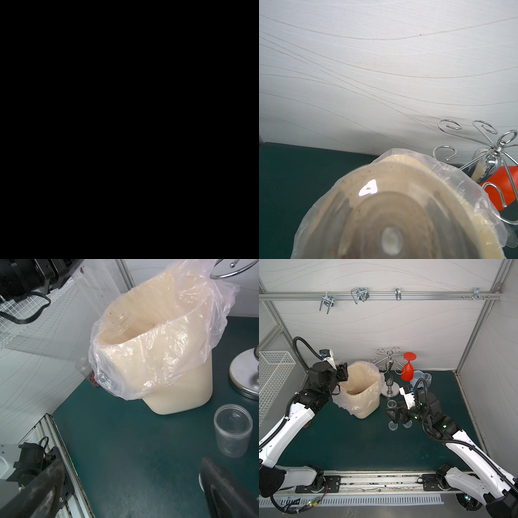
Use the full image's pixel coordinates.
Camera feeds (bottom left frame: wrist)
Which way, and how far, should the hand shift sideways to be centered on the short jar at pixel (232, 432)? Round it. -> 17 centimeters right.
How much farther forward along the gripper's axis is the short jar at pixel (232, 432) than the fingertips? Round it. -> Roughly 12 centimeters ahead of the tips.
